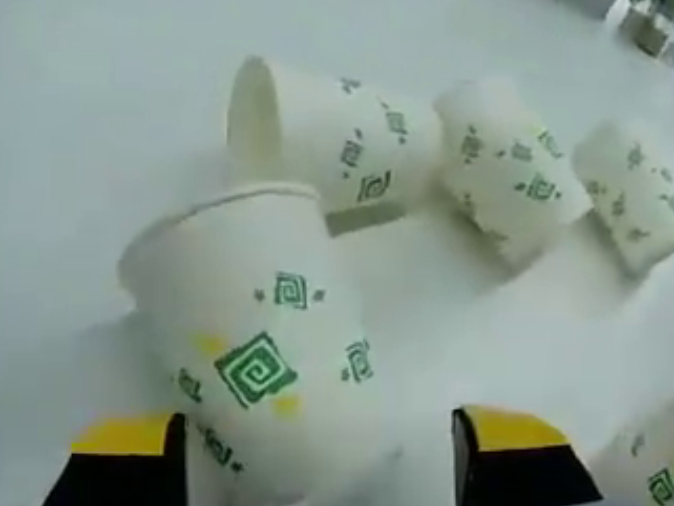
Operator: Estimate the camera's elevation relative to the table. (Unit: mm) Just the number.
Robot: 164
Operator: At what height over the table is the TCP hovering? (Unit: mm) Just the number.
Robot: 38
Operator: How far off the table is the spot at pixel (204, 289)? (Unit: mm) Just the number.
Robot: 63
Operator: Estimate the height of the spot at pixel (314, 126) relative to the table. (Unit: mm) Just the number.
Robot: 62
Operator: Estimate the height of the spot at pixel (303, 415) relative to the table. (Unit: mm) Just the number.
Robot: 57
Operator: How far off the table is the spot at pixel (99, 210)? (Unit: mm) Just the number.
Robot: 0
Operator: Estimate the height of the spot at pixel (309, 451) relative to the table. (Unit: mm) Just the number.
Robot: 55
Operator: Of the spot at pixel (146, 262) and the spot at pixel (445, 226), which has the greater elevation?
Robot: spot at pixel (146, 262)
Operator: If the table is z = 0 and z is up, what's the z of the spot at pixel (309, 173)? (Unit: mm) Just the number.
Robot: 49
